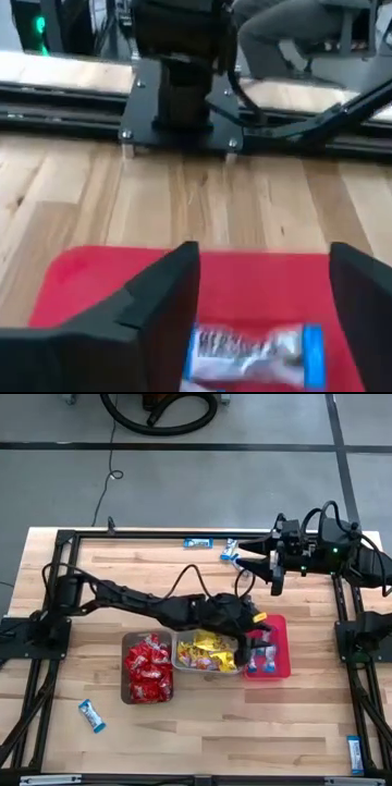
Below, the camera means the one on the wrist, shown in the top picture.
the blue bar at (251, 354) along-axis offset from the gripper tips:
6.9 centimeters
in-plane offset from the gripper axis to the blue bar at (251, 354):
0.2 centimeters left, 10.4 centimeters down
